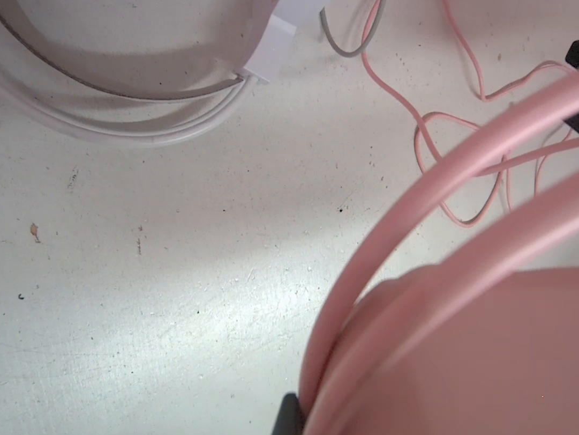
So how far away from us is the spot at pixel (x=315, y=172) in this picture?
approximately 303 mm
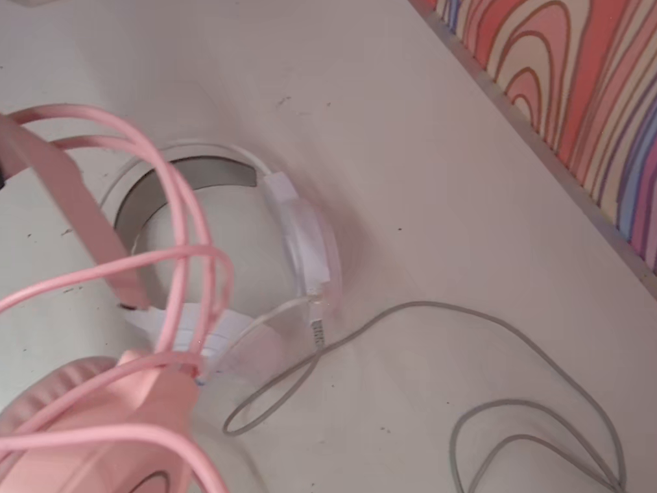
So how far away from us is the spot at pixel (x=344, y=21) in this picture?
approximately 558 mm
